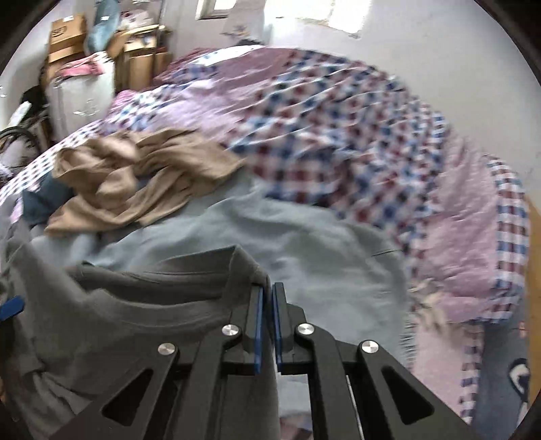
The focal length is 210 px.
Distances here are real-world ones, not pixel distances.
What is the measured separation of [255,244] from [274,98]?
1.263 ft

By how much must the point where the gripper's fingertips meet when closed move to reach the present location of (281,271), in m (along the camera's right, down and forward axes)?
(0.019, 0.015, 0.164)

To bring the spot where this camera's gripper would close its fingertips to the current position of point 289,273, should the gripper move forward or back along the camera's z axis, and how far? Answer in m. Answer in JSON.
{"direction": "forward", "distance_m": 0.164}

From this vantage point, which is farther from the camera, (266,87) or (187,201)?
(266,87)

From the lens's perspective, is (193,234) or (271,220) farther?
(271,220)

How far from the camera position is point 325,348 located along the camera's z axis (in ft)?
0.22

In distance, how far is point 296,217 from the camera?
13.14 inches

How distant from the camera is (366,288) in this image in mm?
301

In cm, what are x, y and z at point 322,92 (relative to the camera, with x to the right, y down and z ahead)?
(14.1, -36.6, 42.9)

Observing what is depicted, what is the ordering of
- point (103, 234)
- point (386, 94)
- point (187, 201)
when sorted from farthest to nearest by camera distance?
1. point (386, 94)
2. point (187, 201)
3. point (103, 234)

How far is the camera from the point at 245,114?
45.3cm

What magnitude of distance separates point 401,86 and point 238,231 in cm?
72.2

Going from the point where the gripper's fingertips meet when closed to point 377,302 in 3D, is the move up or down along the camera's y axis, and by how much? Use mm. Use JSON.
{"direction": "down", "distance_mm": 69}

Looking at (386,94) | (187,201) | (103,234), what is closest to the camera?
(103,234)

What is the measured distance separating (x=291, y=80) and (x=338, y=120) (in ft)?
0.58

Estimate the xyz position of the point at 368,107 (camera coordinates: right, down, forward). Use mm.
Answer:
(273, -345, 434)

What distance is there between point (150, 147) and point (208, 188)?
15.7 cm

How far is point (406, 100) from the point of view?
0.46 m

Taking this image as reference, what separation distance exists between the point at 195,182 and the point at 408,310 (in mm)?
444

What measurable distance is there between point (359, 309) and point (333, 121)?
433mm

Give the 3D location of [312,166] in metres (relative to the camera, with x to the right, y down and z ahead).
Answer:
(0.096, -0.143, 0.410)

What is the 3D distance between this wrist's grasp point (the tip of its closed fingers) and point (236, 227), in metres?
0.20

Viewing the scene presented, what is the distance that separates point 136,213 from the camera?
0.29 m

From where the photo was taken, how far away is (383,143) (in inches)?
17.60

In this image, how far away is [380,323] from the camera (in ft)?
0.87

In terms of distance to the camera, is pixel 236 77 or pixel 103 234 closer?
pixel 103 234

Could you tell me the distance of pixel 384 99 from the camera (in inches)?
17.15
